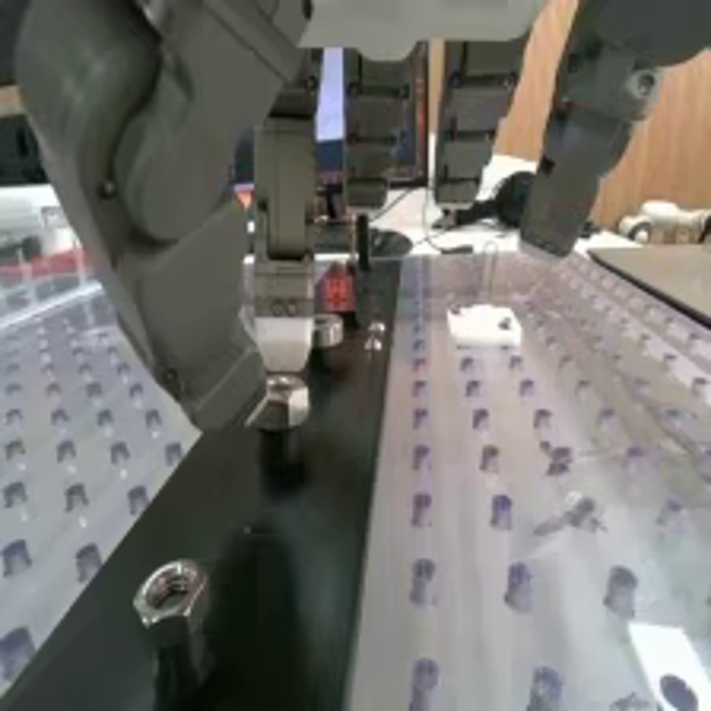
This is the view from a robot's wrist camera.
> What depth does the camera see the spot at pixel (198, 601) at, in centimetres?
It's roughly 8.4 centimetres from the lens.
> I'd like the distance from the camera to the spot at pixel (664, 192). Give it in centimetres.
It's 239.7 centimetres away.
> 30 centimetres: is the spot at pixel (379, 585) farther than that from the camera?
no
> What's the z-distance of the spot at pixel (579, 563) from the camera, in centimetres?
It's 11.3 centimetres away.
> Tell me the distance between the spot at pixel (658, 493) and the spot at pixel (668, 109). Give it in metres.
My estimate is 2.857 metres.
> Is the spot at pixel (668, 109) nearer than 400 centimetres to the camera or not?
yes
